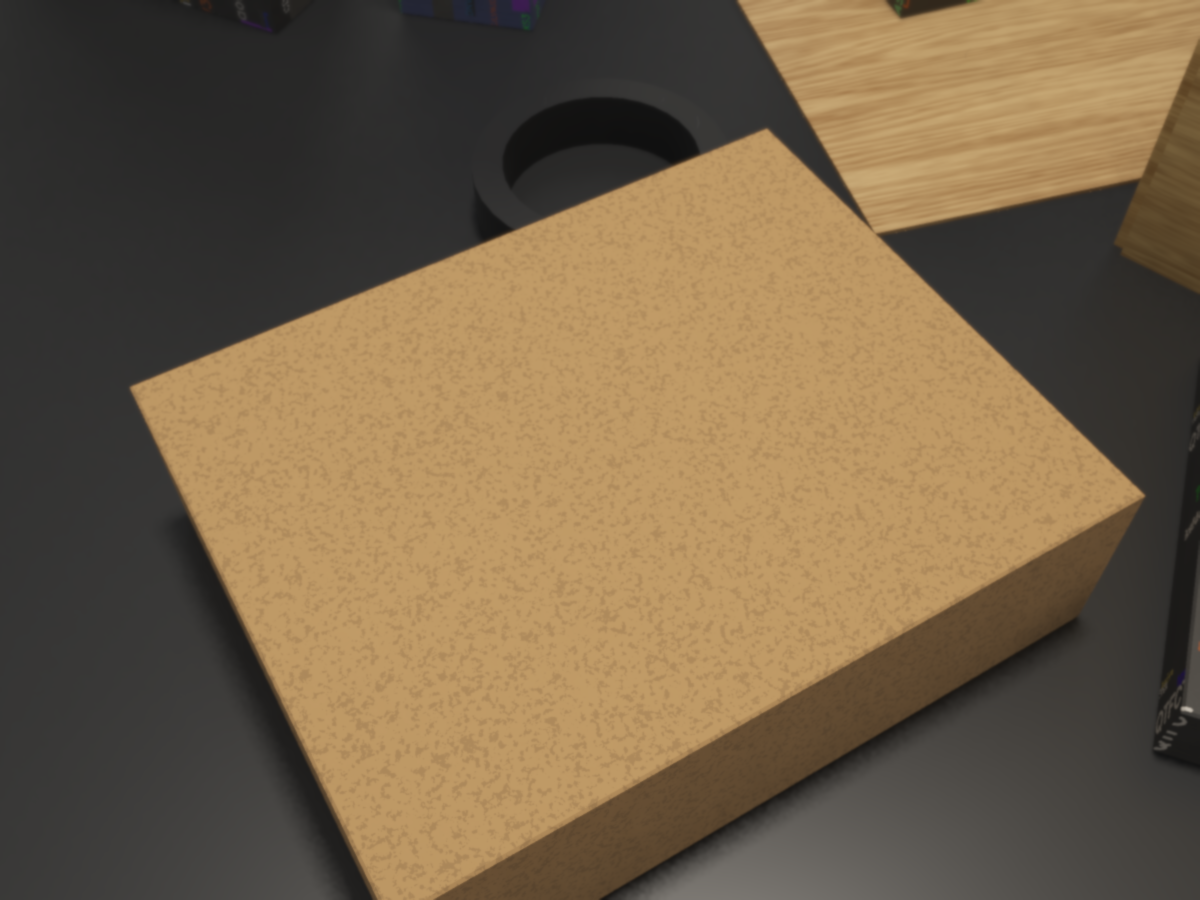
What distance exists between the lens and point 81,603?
414 millimetres

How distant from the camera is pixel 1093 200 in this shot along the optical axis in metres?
0.522

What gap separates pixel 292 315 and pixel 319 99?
0.126m

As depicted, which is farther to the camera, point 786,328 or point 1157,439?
point 1157,439

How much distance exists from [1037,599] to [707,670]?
10.9 cm

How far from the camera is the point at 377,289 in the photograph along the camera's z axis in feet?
1.329

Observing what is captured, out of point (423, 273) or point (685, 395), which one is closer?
point (685, 395)

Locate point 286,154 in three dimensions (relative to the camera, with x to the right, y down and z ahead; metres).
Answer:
(-0.129, -0.122, 0.543)

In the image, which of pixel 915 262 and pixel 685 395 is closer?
pixel 685 395

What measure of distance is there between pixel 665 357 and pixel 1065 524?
4.74 inches

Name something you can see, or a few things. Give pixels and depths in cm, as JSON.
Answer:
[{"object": "box", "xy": [625, 524], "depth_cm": 35.2}]

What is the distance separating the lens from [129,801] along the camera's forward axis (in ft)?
1.230

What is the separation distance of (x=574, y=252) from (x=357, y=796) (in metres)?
0.185

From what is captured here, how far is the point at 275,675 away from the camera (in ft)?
1.068

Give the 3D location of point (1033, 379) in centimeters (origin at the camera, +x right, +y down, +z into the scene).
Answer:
(15.4, -2.5, 46.7)

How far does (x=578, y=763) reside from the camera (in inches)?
12.23

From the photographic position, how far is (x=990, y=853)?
364 mm

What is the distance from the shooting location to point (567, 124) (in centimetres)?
53.4
